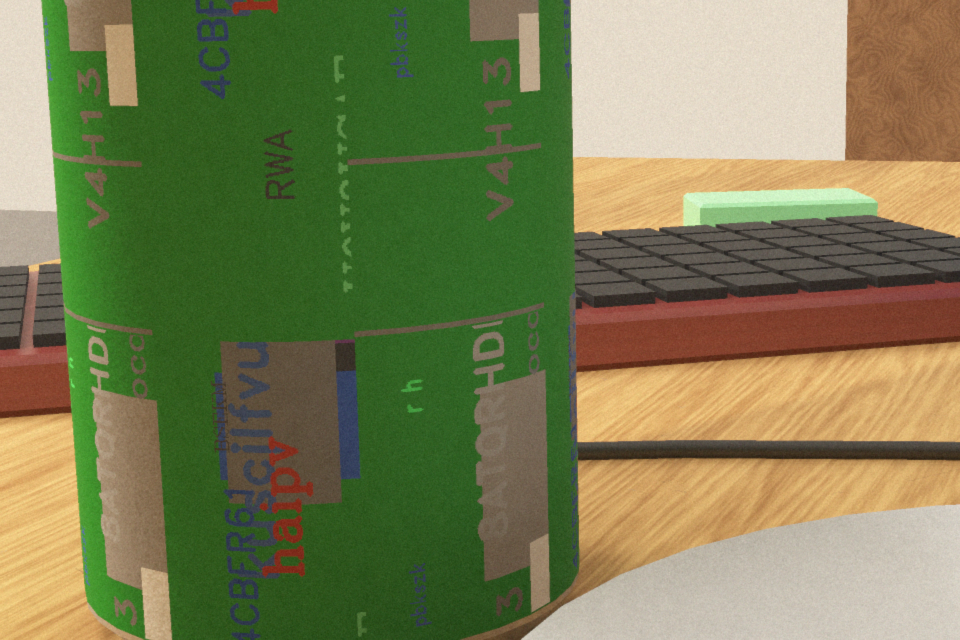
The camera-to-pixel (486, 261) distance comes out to 21.6 centimeters.
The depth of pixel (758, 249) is 47.8 centimeters.
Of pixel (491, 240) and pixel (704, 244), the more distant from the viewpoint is pixel (704, 244).
